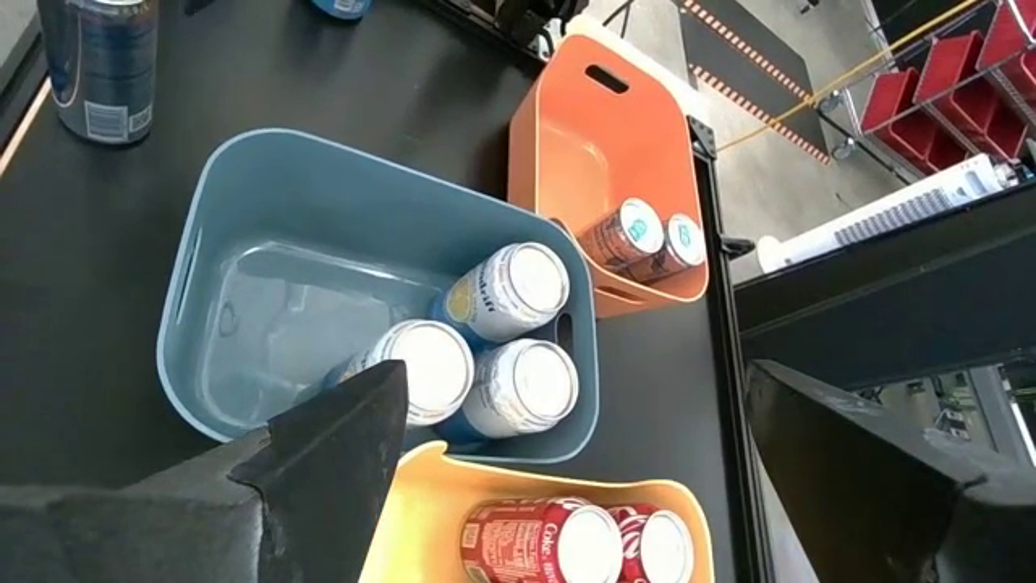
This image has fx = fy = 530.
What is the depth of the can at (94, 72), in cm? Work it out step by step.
True span ≈ 6.5 cm
Opposite edges: (47, 72), (154, 72)
Span in the image = 154 - 47 = 107 px
Depth = focal length * true span / span in the image = 530 * 6.5 / 107 = 32.2 cm
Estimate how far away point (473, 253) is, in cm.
44.3
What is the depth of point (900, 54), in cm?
377.0
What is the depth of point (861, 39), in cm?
515.9
